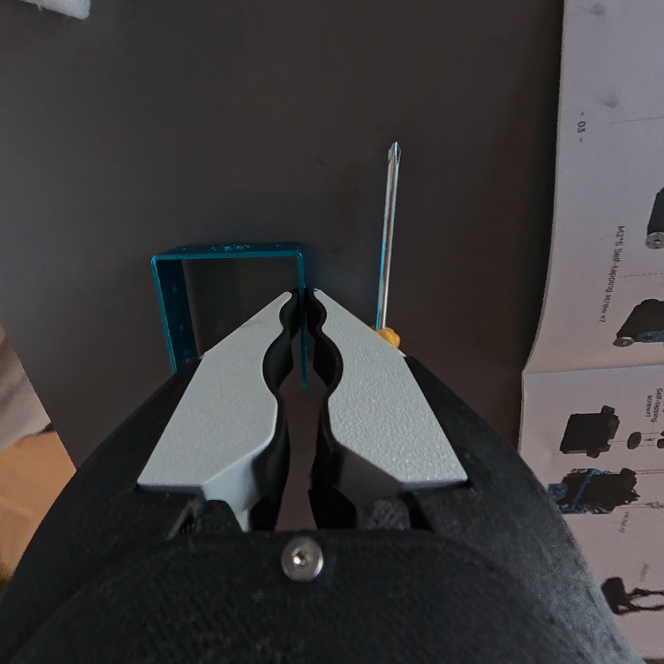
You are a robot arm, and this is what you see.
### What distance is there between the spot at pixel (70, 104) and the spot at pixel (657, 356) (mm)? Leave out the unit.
271

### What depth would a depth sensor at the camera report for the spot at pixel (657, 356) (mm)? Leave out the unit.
164

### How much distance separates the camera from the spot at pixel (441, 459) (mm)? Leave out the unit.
71

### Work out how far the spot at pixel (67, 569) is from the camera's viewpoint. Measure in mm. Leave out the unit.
51

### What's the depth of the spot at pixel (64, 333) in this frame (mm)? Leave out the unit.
158

